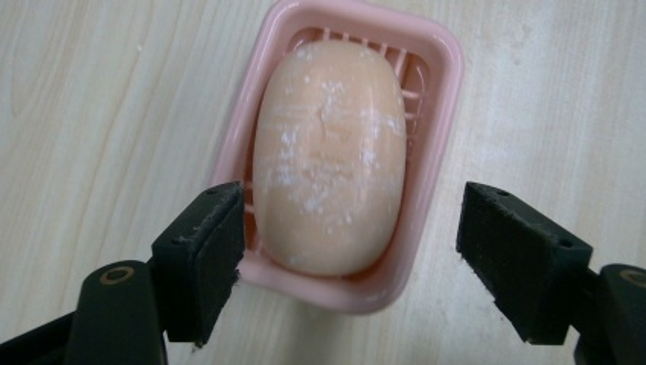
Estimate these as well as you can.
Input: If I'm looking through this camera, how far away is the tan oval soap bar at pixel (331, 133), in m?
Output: Its depth is about 0.118 meters.
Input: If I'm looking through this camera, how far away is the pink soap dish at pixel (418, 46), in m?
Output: Its depth is about 0.139 meters.
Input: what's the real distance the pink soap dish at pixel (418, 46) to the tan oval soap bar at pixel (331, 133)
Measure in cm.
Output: Around 5.9 centimeters, point to point.
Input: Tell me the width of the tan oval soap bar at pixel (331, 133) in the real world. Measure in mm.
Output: Approximately 56 millimeters.
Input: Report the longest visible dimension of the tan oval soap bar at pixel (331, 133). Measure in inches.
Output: I'd say 3.5 inches.
